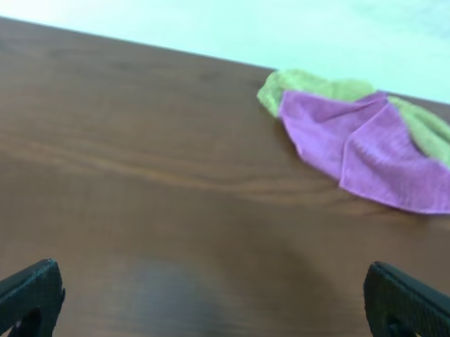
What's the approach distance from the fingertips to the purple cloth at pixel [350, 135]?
31.0 centimetres ahead.

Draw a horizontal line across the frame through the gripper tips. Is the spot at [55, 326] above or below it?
The spot at [55, 326] appears below the gripper tips in the frame.

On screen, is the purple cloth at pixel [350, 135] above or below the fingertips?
In the 2D image, the purple cloth at pixel [350, 135] is above the fingertips.

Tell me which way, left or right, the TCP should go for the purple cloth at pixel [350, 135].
From what I can see, right.

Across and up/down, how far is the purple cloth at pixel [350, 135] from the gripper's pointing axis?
Move 17.7 centimetres right and 5.1 centimetres down.

